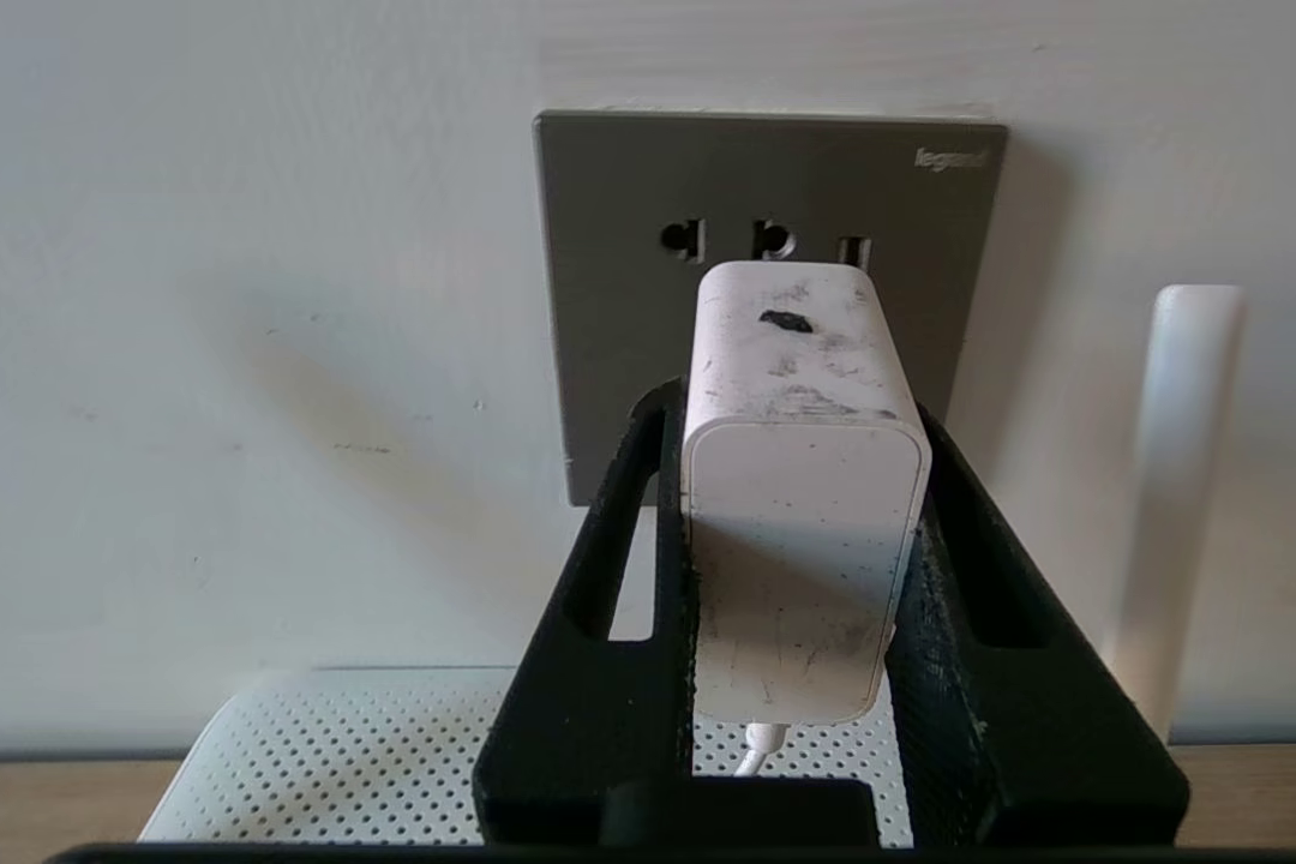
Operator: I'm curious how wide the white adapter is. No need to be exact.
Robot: 1 inch
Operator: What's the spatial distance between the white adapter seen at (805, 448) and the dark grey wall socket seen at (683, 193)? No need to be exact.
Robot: 3 inches
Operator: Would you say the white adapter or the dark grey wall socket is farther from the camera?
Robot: The dark grey wall socket
